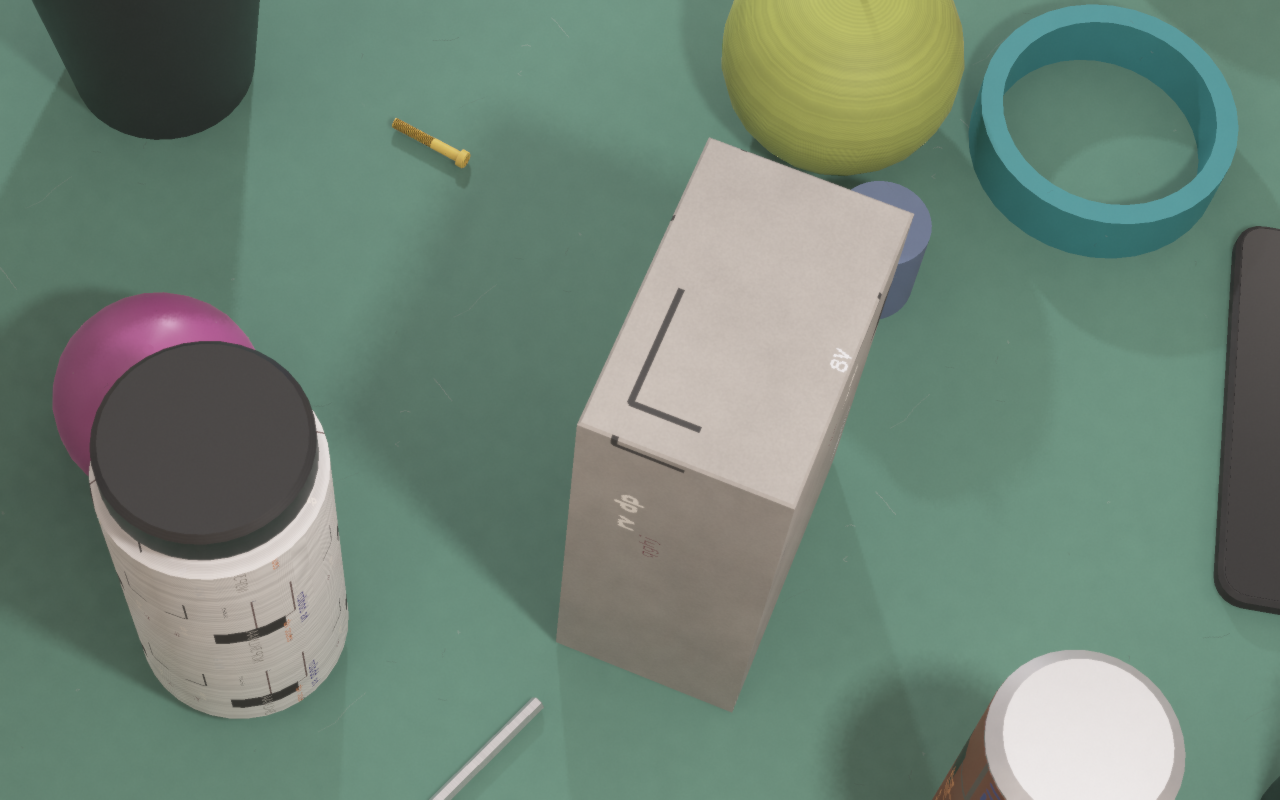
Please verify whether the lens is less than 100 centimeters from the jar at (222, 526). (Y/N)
Y
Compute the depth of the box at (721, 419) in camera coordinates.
62.7 centimeters
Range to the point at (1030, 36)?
85.7 centimeters
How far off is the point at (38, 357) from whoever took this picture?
80.3 centimeters
